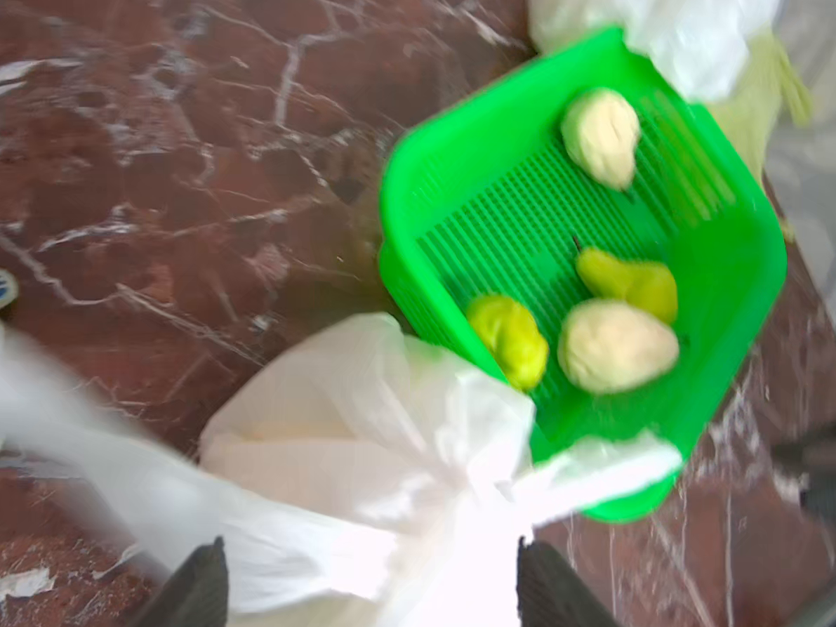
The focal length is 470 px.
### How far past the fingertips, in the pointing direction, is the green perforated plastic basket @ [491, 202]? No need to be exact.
37 centimeters along the approach axis.

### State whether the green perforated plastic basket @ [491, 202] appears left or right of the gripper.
My answer: right.

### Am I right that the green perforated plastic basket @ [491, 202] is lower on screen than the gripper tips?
No.

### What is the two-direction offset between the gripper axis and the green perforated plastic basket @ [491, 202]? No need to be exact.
The gripper should go 11 centimeters to the right and 3 centimeters down.

